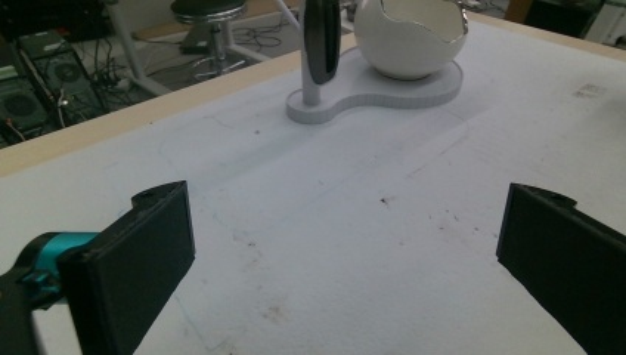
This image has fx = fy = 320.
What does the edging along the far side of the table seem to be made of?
It seems to be made of light-coloured wood.
camera to the bowl at pixel (411, 36) longer than camera to the spot at pixel (49, 88)? Answer yes or no.
No.
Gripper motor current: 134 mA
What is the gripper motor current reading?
The gripper motor current reads 134 mA.
distance the point at pixel (332, 243) and the bowl at pixel (411, 36)
Give it in mm. Leave out the unit.
241
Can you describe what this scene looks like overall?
Two black gripper fingers reach in over a white table surface with scattered dark marks and a pale wooden edge. Toward the back of the table, a rounded white container and an upright post with a dark, elongated object sit on a grey base. Beyond the table there is a stool, along with cables and computer equipment on the floor.
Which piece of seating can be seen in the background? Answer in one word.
Stool
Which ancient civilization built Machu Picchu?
The Inca
